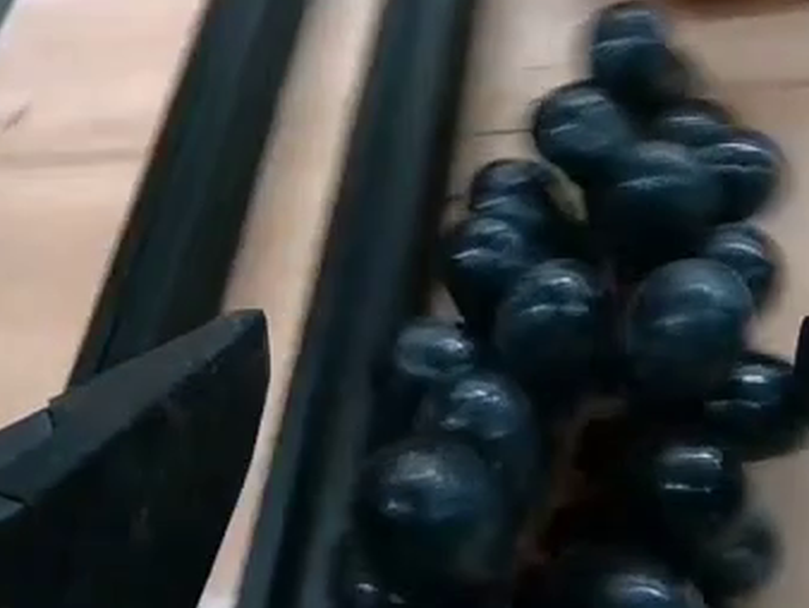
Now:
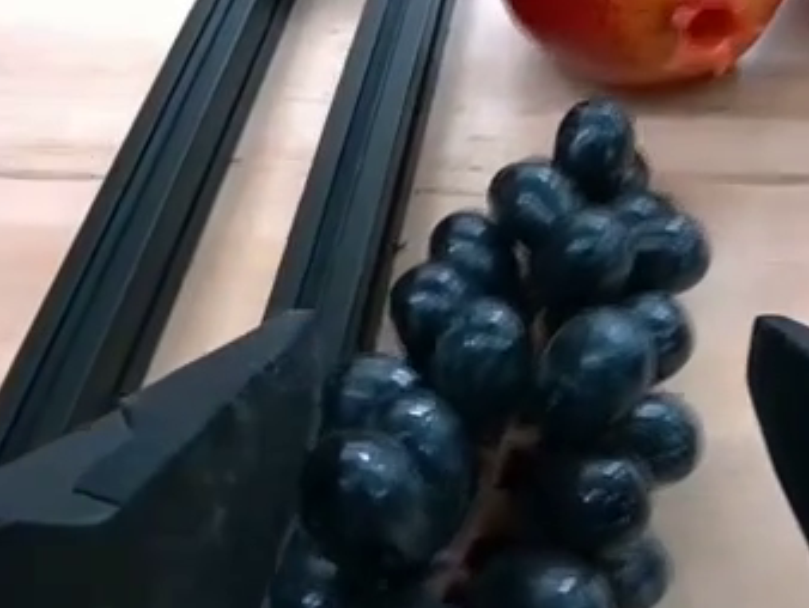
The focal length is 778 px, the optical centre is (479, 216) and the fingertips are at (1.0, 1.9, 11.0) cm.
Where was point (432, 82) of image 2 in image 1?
[477, 9]
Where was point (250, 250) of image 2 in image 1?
[302, 214]
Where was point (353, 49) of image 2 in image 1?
out of view
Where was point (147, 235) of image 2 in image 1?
[195, 210]
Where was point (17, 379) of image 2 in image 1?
[81, 370]
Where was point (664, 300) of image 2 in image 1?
[749, 233]
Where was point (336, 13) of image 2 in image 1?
out of view
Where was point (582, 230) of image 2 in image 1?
[639, 163]
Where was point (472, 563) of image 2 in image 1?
[548, 545]
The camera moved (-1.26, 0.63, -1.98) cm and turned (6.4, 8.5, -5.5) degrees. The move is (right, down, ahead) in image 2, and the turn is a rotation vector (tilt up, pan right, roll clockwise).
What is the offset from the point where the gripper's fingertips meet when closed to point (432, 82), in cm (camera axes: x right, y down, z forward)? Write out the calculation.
In image 1: (477, 9)
Lens distortion: small
Corrected for the turn = (477, 9) rotated by (-6.4, -8.5, 5.5) degrees = (378, 93)
Shift in x = 378 − 432 = -54 px
Pixels from centre = 378 − 479 = -101 px
Depth = (focal length × move right − pixels from centre × move ahead) / shift = (778 × (-1.26) − (-101) × (-1.98)) / (-54) = (-980.28 − 199.98) / (-54) = -1180.26 / (-54) = 21.9 cm
Right of the camera = (x − centre x) × depth / focal length = (432 − 479) × 21.9 / 778 = -1.3 cm
Down from the camera = (y − centre y) × depth / focal length = (82 − 216) × 21.9 / 778 = -3.8 cm
From the fingertips = (right, down, depth) − fingertips = (-1.3, -3.8, 21.9) − (1.0, 1.9, 11.0) = (-2.3, -5.7, 10.9) cm
Between the fingers? no
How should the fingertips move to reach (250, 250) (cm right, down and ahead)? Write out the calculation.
In image 1: (302, 214)
Lens distortion: small
Corrected for the turn = (302, 214) rotated by (-6.4, -8.5, 5.5) degrees = (171, 280)
Shift in x = 171 − 250 = -79 px
Pixels from centre = 171 − 479 = -308 px
Depth = (focal length × move right − pixels from centre × move ahead) / shift = (778 × (-1.26) − (-308) × (-1.98)) / (-79) = (-980.28 − 609.84) / (-79) = -1590.12 / (-79) = 20.1 cm
Right of the camera = (x − centre x) × depth / focal length = (250 − 479) × 20.1 / 778 = -5.9 cm
Down from the camera = (y − centre y) × depth / focal length = (250 − 216) × 20.1 / 778 = 0.9 cm
From the fingertips = (right, down, depth) − fingertips = (-5.9, 0.9, 20.1) − (1.0, 1.9, 11.0) = (-6.9, -1.0, 9.1) cm
Between the fingers? no
